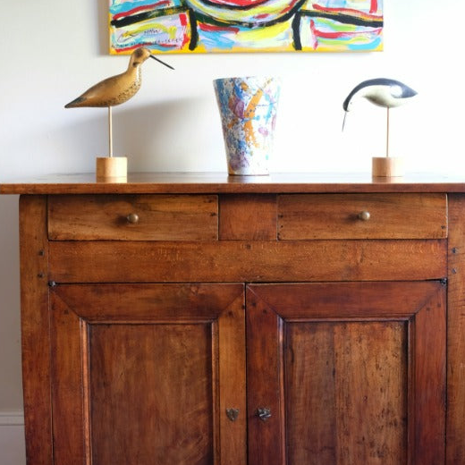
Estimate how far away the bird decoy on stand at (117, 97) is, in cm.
183.2
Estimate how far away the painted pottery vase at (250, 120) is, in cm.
180.9
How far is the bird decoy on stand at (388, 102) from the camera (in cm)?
183.7
